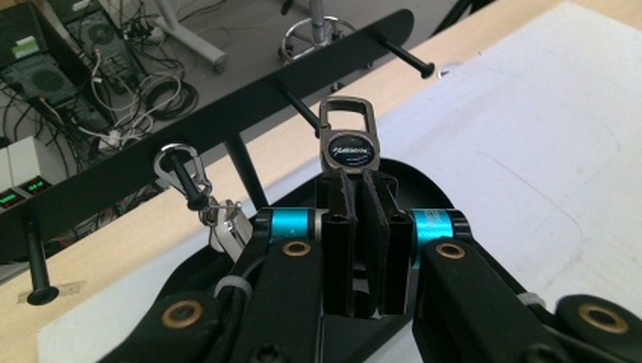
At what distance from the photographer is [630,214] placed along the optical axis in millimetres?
312

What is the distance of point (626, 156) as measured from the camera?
346 millimetres

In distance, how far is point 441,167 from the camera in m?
0.355

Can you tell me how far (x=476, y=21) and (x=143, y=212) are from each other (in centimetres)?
55.2

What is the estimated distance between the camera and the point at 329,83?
7.50 inches

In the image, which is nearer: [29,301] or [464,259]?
[464,259]

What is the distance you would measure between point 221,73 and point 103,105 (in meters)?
0.498

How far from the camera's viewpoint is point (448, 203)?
0.304m

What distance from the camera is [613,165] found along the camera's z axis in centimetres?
34.1

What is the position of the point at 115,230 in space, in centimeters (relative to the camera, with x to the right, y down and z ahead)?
(-23.3, 5.6, 37.1)

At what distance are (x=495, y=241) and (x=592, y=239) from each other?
0.088 m

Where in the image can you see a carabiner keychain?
(347,142)

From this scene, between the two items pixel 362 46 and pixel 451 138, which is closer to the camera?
pixel 362 46

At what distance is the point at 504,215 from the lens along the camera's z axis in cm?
32.1

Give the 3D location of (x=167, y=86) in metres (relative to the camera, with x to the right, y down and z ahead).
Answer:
(-0.683, -0.421, 1.452)

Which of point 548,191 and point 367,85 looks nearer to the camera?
point 548,191

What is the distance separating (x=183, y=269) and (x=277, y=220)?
242mm

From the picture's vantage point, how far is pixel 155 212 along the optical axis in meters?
0.379
